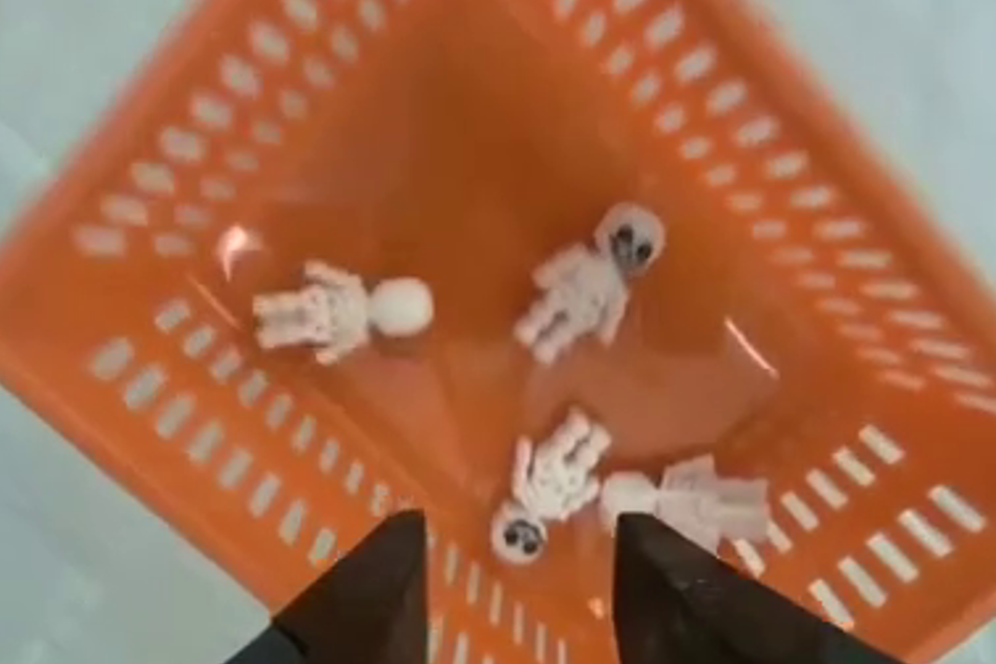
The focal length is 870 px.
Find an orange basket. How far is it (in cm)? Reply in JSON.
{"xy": [407, 104], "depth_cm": 16.8}
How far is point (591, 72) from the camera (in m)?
0.16
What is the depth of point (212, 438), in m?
0.15
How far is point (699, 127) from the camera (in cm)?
15.1
